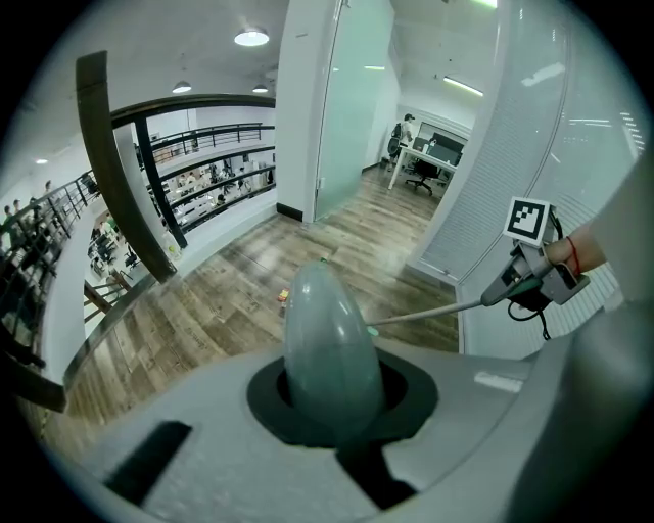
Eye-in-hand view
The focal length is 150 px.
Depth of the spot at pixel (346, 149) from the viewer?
48.1 in.
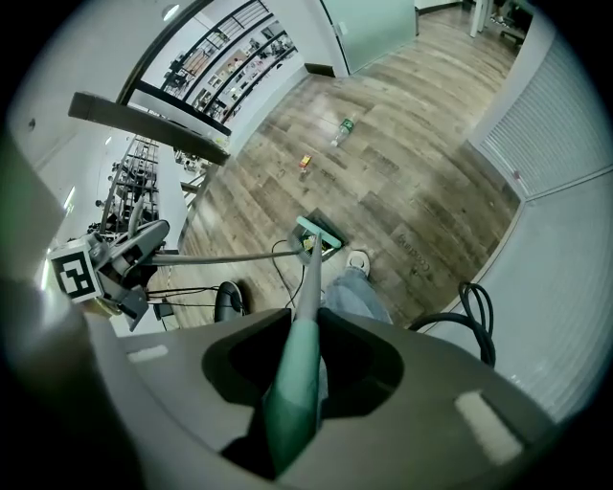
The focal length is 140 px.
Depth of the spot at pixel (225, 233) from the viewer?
42.1 in.
